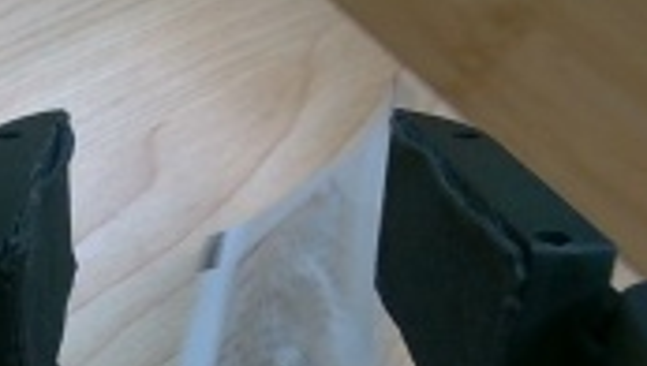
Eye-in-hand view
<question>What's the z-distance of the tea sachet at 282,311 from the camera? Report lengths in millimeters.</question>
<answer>About 164 mm</answer>
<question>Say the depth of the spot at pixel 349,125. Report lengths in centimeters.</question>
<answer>About 20.8 cm</answer>
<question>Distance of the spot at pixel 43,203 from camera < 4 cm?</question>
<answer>Nope</answer>
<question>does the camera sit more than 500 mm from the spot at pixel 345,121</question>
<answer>Nope</answer>
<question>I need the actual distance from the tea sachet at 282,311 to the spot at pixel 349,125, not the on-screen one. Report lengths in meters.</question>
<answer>About 0.062 m</answer>
